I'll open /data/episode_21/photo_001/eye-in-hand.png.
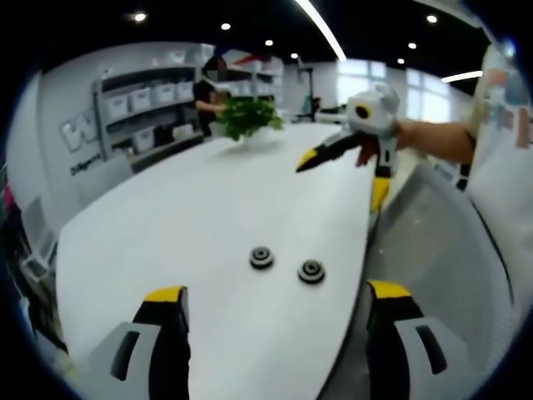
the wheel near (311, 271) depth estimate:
26.0 centimeters.
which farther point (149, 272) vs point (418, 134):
Point (149, 272).
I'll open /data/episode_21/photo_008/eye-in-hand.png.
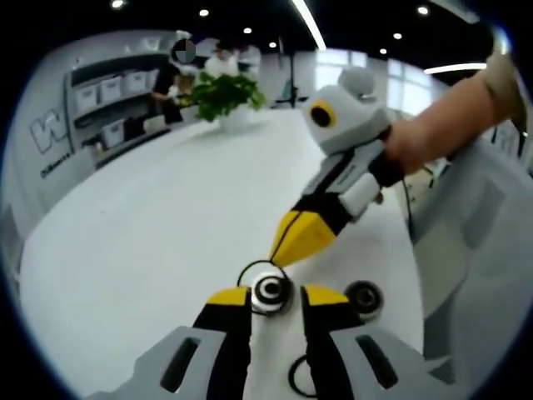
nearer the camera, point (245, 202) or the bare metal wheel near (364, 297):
The bare metal wheel near (364, 297).
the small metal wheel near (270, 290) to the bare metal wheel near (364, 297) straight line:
8.5 centimeters.
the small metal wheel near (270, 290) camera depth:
14.1 centimeters.
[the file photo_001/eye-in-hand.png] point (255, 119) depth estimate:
79.7 centimeters.
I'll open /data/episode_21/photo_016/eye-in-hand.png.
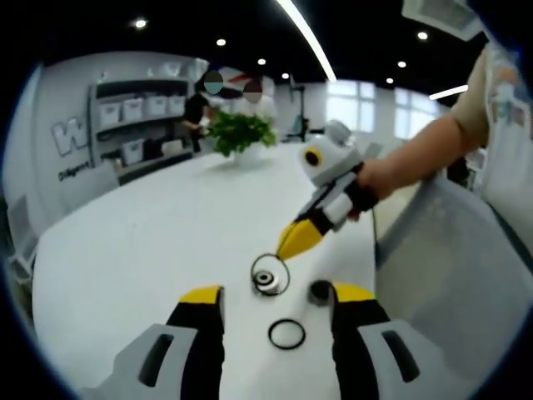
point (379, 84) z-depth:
340.8 centimeters.
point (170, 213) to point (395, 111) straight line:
544.1 centimeters.
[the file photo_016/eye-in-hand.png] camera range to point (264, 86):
368.6 centimeters.
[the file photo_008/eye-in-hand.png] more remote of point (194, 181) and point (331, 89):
Point (194, 181).
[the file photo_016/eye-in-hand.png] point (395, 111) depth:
353.3 centimeters.
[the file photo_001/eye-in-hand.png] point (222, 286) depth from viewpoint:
26.4 centimeters.
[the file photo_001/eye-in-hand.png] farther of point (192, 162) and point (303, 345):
Point (192, 162).
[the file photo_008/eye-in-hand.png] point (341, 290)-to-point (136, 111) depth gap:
150.0 centimeters.
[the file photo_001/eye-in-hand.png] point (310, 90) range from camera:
180.9 centimeters.
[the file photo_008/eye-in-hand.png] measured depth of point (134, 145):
171.1 centimeters.
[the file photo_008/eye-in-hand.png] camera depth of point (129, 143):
138.2 centimeters.
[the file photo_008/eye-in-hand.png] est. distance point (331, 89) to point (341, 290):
19.5 centimeters.
